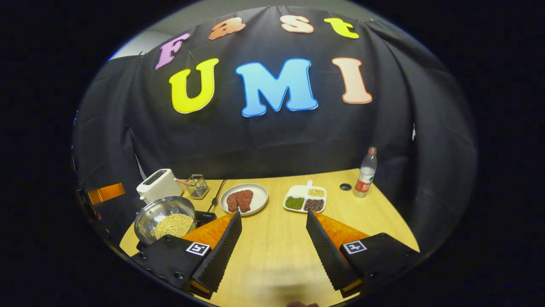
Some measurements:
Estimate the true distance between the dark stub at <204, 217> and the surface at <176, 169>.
Straight line: 56.0 cm.

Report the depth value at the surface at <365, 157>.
It's 42.5 cm away.

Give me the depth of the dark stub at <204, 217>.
39.4 cm from the camera.

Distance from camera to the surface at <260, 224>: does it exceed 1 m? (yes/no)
No

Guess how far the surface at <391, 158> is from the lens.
Approximately 60.1 cm.

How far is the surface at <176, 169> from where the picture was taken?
74.5 cm from the camera.

